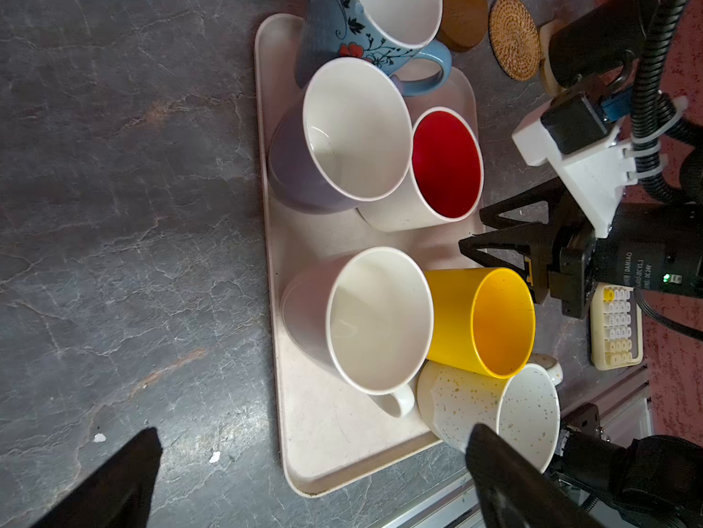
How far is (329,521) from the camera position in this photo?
0.280 meters

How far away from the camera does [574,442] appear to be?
44.5 cm

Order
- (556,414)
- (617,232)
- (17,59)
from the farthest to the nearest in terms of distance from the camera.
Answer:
1. (556,414)
2. (617,232)
3. (17,59)

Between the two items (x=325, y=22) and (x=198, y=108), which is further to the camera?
(x=198, y=108)

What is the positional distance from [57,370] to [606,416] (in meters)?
0.736

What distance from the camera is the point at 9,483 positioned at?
0.162 meters

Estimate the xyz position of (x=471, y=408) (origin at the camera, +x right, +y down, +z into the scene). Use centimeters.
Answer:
(9.7, 11.2, 27.4)

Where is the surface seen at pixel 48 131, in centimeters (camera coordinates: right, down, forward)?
(-19.6, -8.0, 17.9)

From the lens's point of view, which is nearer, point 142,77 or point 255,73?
point 142,77

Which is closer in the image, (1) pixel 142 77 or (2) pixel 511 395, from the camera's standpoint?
(1) pixel 142 77

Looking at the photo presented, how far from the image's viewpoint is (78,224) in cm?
18.6

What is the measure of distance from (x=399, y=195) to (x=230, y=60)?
0.566ft

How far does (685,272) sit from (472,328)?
0.129 meters

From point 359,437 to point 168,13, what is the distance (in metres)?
0.369

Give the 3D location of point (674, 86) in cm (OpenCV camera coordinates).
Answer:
(52.9, -27.4, 59.0)

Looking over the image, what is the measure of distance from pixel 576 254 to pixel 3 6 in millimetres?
409

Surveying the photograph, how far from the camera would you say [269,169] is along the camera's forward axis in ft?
0.822

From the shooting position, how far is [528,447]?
1.019ft

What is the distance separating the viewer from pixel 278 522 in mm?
254

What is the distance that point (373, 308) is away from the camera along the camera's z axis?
0.253 metres

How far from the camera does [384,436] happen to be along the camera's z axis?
31.4 centimetres

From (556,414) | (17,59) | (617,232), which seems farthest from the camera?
(556,414)

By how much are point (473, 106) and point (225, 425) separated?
415 millimetres
